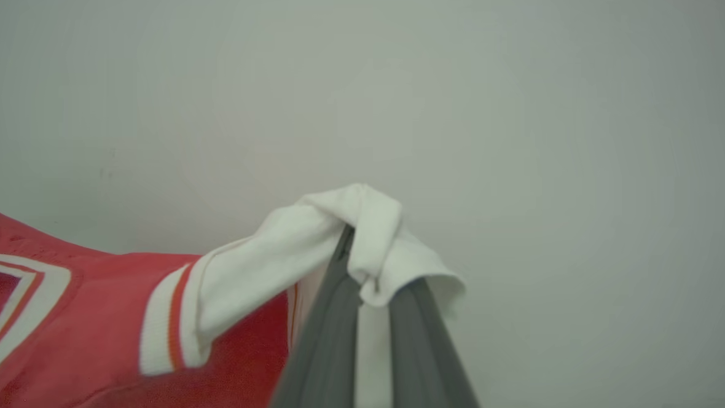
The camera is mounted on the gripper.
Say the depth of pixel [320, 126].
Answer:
0.290 m.
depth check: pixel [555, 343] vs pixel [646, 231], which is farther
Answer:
Pixel [555, 343].
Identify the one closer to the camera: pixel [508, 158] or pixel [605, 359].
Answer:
Pixel [508, 158].
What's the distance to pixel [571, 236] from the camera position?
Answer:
0.283 m.
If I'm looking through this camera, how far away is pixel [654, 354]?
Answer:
0.306 m.
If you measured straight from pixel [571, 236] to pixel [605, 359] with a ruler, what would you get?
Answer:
0.161 m.
